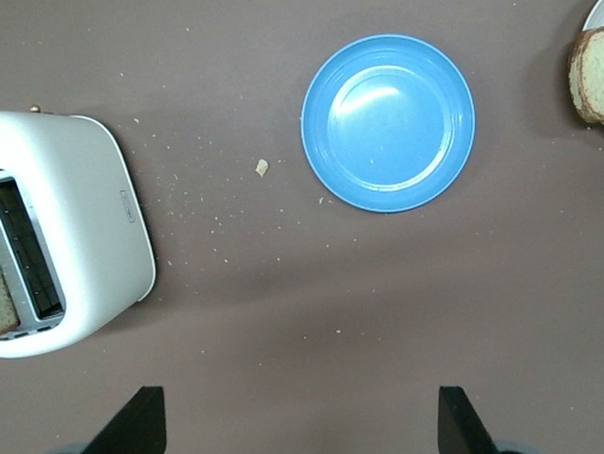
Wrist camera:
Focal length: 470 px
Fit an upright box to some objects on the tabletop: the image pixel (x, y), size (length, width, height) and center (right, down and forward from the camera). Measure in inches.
1. blue plate: [388, 121]; [7.6, 7.6, 0.8]; [3.9, -4.6, 21.0] in

